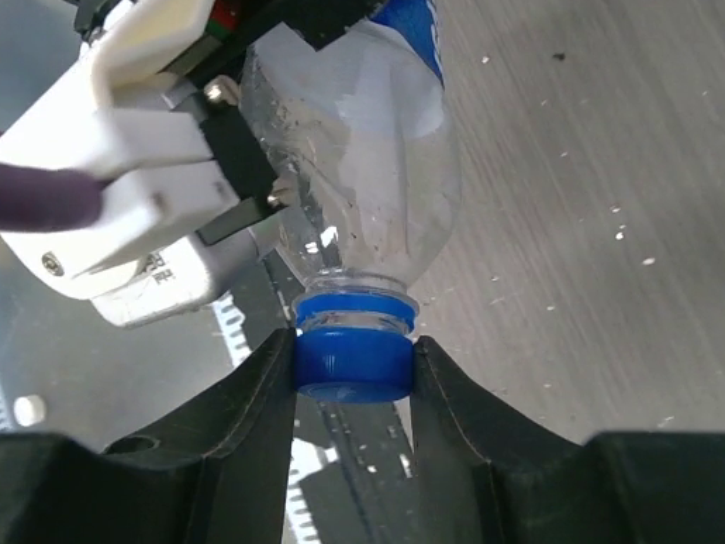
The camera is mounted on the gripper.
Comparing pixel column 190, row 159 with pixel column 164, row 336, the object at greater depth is pixel column 164, row 336.
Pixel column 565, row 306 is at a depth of 0.340 metres.
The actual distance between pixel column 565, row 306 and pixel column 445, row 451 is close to 0.284 metres.
